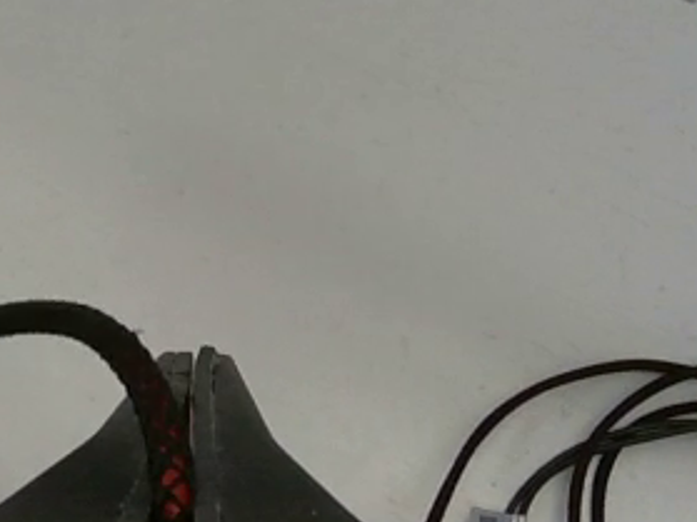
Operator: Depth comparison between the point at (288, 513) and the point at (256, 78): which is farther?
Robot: point at (256, 78)
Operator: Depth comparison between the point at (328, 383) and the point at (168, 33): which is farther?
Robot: point at (168, 33)
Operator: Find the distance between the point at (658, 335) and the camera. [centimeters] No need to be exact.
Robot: 39
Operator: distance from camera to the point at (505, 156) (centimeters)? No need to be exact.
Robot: 42
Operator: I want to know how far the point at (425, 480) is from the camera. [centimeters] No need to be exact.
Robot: 37
